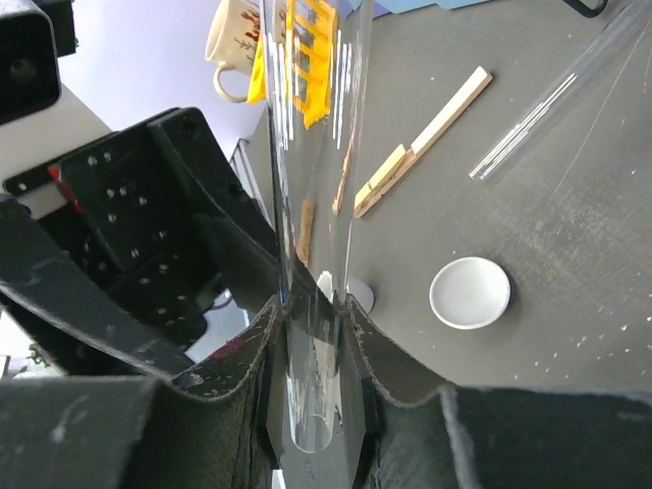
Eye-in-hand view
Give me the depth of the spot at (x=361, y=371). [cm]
7.9cm
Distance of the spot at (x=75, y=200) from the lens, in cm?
14.9cm
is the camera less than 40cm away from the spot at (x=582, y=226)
yep
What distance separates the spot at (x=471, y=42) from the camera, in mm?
332mm
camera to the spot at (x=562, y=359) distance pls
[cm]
22.3cm
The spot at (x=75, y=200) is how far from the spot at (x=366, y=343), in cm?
12.4cm
